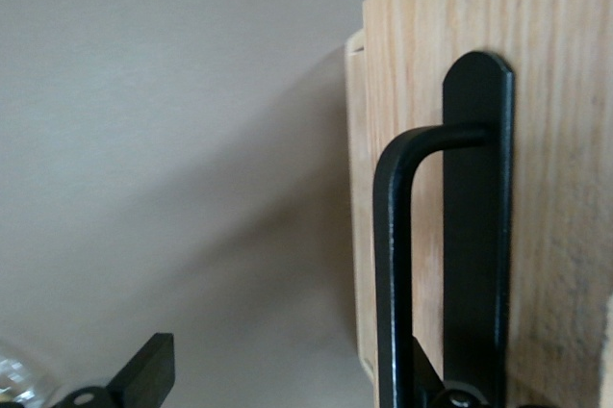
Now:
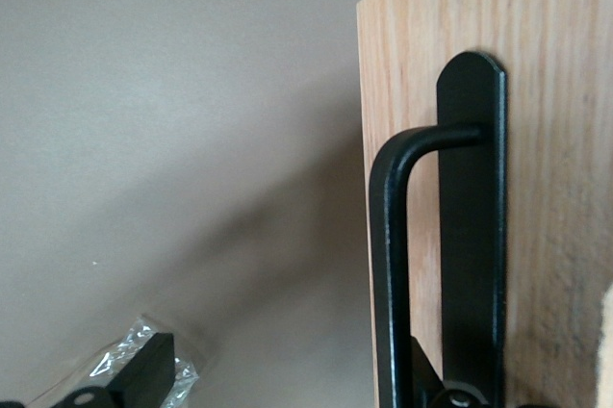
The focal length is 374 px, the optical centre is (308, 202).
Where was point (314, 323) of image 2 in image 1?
[185, 345]
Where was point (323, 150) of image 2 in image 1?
[188, 160]
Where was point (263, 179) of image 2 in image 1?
[117, 190]
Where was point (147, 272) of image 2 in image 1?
out of view
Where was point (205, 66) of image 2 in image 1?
[40, 66]
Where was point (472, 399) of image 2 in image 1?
on the gripper
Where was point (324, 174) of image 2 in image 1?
[190, 186]
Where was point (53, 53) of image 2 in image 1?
out of view
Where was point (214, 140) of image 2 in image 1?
[56, 146]
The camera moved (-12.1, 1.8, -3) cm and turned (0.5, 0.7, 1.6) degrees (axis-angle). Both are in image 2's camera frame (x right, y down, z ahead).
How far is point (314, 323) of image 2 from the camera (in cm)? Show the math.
Match in image 1: (185, 345)
Lens distortion: small
With the camera's turn undone = (185, 345) rotated by (-0.5, -0.7, -1.6) degrees = (184, 353)
Parallax in x = 184 - 314 = -130 px
Pixels from centre = 184 - 308 = -124 px
Depth = (focal length * move right - pixels from centre * move ahead) / parallax = (374 * (-12.1) - (-124) * (-3)) / (-130) = (-4525.4 - 372) / (-130) = -4897.4 / (-130) = 37.7 cm
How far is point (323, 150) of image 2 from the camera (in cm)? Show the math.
Match in image 1: (188, 160)
Lens distortion: small
With the camera's turn undone = (188, 160) rotated by (-0.5, -0.7, -1.6) degrees = (182, 167)
Parallax in x = 182 - 323 = -141 px
Pixels from centre = 182 - 308 = -126 px
Depth = (focal length * move right - pixels from centre * move ahead) / parallax = (374 * (-12.1) - (-126) * (-3)) / (-141) = (-4525.4 - 378) / (-141) = -4903.4 / (-141) = 34.8 cm
